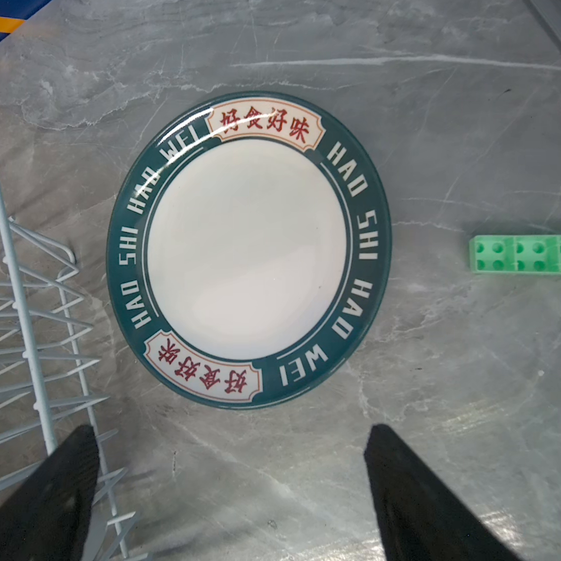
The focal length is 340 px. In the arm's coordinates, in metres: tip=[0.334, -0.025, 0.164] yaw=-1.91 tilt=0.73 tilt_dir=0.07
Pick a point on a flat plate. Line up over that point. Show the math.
Flat plate: at (247, 247)
Where the gripper would land: (300, 375)
Gap right in the image ≈ -0.038 m
Gap up in the image ≈ 0.078 m
Image right, in the arm's axes = (cos(yaw), sin(yaw)) = (cos(-1.91), sin(-1.91)) = (-0.333, -0.943)
Image up, in the arm's axes = (-sin(yaw), cos(yaw)) = (0.943, -0.333)
Move = gap right · image right + gap up · image up = -0.038 · (-0.333, -0.943) + 0.078 · (0.943, -0.333) = (0.086, 0.010) m
Goal = tip + move = (0.334, -0.025) + (0.086, 0.010) = (0.420, -0.015) m
Length of the move = √(0.086² + 0.010²) = 0.087 m
Lined up to begin with (within 0.02 m)? 0.087 ≥ 0.02, so no
